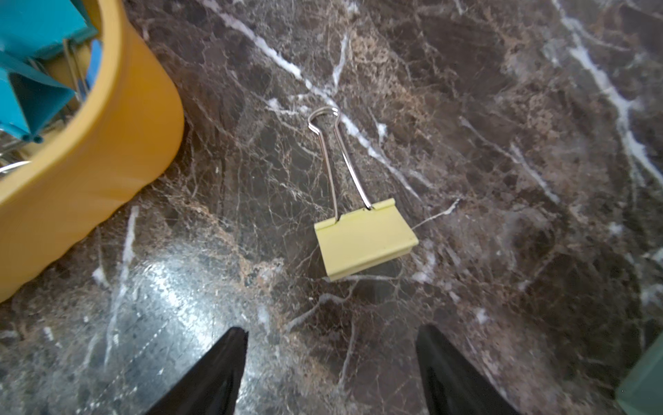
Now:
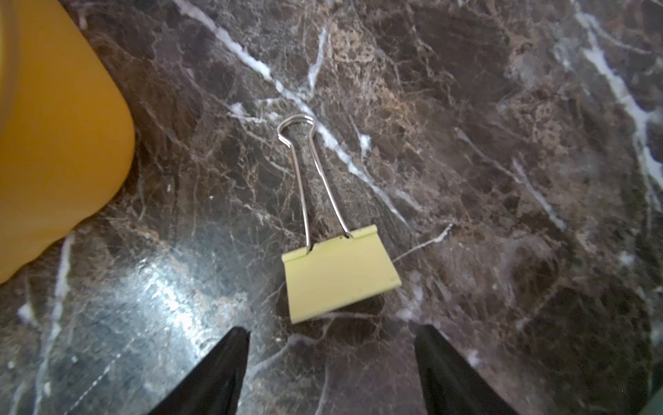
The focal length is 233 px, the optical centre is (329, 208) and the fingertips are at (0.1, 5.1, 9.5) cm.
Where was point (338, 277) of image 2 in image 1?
[363, 240]
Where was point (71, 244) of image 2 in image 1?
[136, 217]
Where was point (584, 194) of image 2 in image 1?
[575, 172]
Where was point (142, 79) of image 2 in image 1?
[194, 80]
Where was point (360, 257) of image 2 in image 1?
[381, 224]
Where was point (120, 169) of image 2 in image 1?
[172, 151]
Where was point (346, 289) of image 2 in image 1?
[371, 249]
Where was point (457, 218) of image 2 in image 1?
[463, 193]
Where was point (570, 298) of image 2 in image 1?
[566, 263]
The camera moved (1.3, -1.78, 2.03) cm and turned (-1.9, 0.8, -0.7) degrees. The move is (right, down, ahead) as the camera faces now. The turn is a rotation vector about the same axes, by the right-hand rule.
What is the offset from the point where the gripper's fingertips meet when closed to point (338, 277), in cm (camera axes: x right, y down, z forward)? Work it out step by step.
Match in image 1: (363, 240)
Lens distortion: small
Without the rotation = (363, 240) rotated by (1.9, -0.8, 0.7) degrees = (359, 232)
Shift in y = 232 - 277 = -45 px
Pixels from centre = 232 - 208 = 24 px
Depth = (focal length * move down - pixels from centre * move ahead) / shift = (233 * (-1.78) - 24 * 2.03) / (-45) = (-414.74 - 48.72) / (-45) = -463.46 / (-45) = 10.3 cm
Right of the camera: about 0.4 cm
Down from the camera: about 2.9 cm
Offset = (right, down, depth) - fingertips = (0.4, 2.9, 10.3) - (0.1, 5.1, 9.5) = (0.3, -2.2, 0.8) cm
Is that point where the fingertips would close? no
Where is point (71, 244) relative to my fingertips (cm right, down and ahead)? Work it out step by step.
Match in image 1: (136, 217)
Lens distortion: small
Without the rotation = (136, 217) rotated by (1.9, -0.8, 0.7) degrees = (131, 207)
Shift in x = 131 - 71 = 60 px
Pixels from centre = 131 - 329 = -198 px
Depth = (focal length * move right - pixels from centre * move ahead) / shift = (233 * 1.3 - (-198) * 2.03) / 60 = (302.9 - (-401.94)) / 60 = 704.84 / 60 = 11.7 cm
Right of the camera = (x - centre x) * depth / focal length = (71 - 329) * 11.7 / 233 = -13.0 cm
Down from the camera = (y - centre y) * depth / focal length = (244 - 208) * 11.7 / 233 = 1.8 cm
Offset = (right, down, depth) - fingertips = (-13.0, 1.8, 11.7) - (0.1, 5.1, 9.5) = (-13.1, -3.3, 2.2) cm
Is that point where the fingertips would close? no
